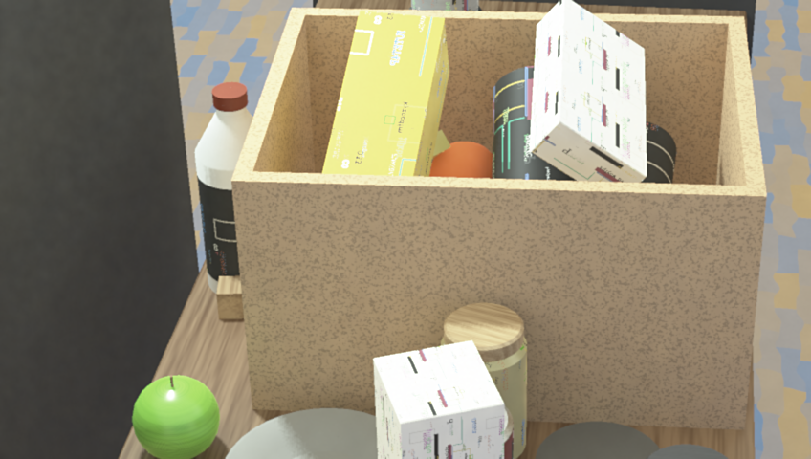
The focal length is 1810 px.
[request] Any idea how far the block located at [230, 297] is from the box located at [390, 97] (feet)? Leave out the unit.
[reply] 0.8
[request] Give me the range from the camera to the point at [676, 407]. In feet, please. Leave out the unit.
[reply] 4.7
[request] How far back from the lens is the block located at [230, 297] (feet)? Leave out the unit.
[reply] 5.2
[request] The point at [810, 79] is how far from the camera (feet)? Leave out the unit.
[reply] 12.9
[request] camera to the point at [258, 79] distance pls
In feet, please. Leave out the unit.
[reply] 13.1
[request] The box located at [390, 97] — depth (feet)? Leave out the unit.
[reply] 4.8
